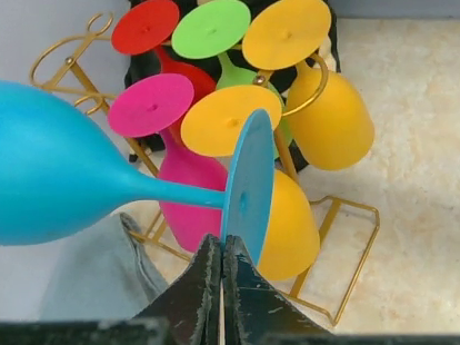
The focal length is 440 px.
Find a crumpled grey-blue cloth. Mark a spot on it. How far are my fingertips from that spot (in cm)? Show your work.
Where the fingertips would meet: at (225, 248), depth ≈ 14.9 cm
Crumpled grey-blue cloth: at (95, 275), depth ≈ 67.6 cm
Ahead = object depth − fingertip depth = 67.6 − 14.9 = 52.7 cm
Right of the fingertips ≈ -20.0 cm
Down from the fingertips ≈ 11.1 cm
Distance = √(ahead² + right² + down²) = √(52.7² + (-20.0)² + 11.1²) = 57.4 cm
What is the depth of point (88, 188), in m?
0.176
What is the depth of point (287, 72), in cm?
65.2
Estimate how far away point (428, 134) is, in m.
0.639
